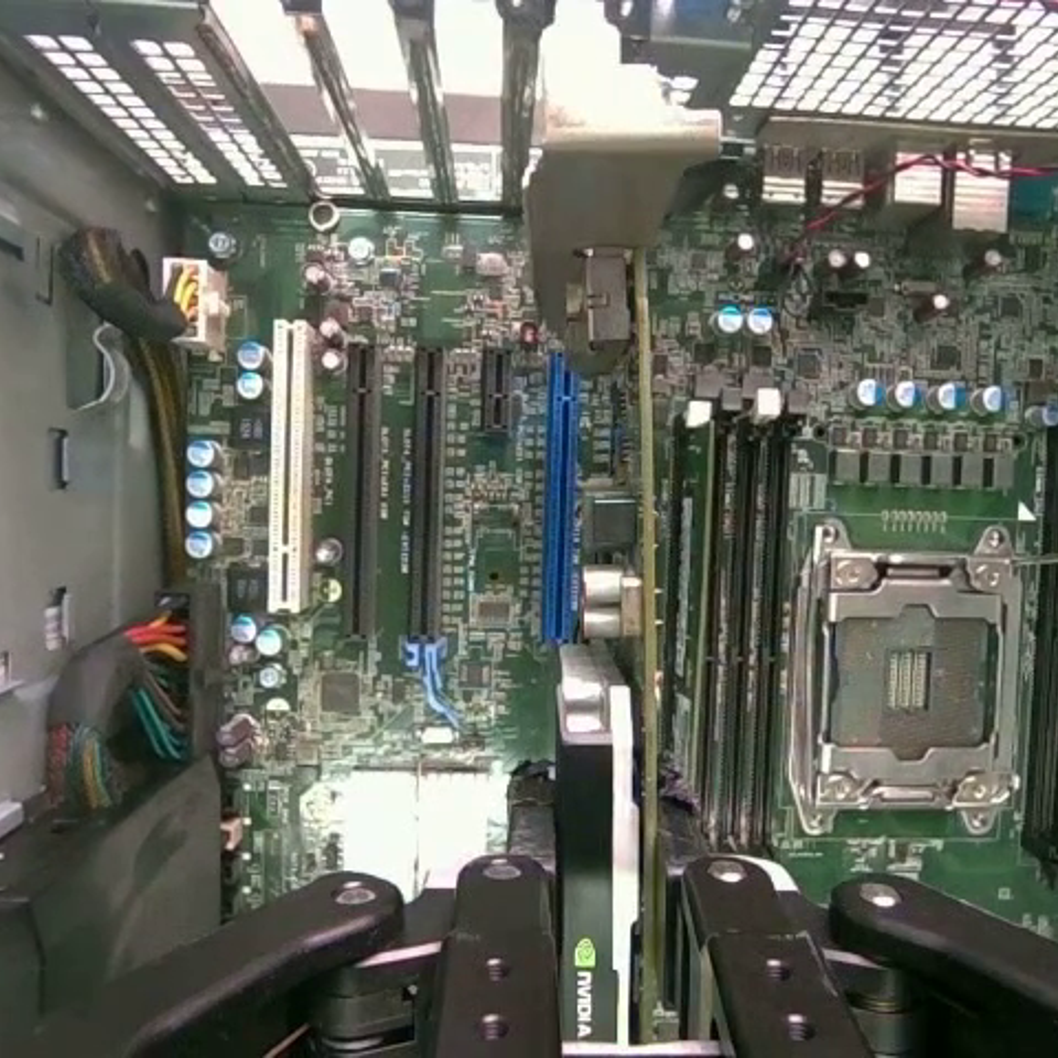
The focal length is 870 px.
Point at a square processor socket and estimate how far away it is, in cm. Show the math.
Pixel: (904, 682)
Endpoints: (902, 807), (908, 554)
Apparent size = √((908 − 902)² + (807 − 554)²) = 253 px
True size ≈ 8.3 cm
Distance from the camera = focal length × true size / apparent size = 870 × 8.3 / 253 = 28.5 cm
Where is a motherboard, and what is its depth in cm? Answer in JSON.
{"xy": [871, 384], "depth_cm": 27.2}
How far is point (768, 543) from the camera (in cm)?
27.6
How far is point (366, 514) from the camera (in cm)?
26.3
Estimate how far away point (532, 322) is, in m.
0.269
